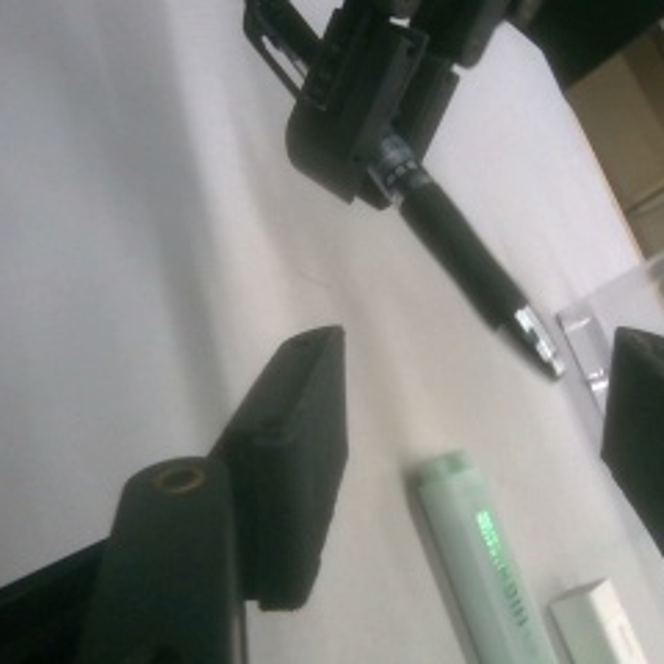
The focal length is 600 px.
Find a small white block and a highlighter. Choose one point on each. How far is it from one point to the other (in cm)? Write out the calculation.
Small white block: pixel (598, 623), depth ≈ 21.1 cm
Highlighter: pixel (480, 551), depth ≈ 19.1 cm
Difference in the image plane ≈ 5.5 cm
Depth difference = 21.1 − 19.1 = 2.0 cm
Distance = √(difference in the image plane² + depth difference²) = √(5.5² + 2.0²) = 5.9 cm
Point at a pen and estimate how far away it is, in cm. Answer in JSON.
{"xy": [466, 261], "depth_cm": 14.5}
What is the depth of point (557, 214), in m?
0.43
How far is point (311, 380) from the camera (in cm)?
8.2
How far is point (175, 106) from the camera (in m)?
0.20
